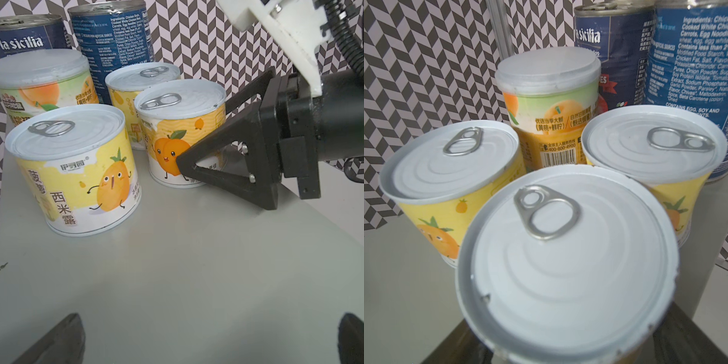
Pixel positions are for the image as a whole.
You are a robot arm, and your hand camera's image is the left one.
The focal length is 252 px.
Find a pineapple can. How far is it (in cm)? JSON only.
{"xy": [69, 140], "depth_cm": 16.5}
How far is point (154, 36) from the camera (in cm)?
55.7
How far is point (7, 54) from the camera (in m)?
0.25
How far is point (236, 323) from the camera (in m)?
0.13
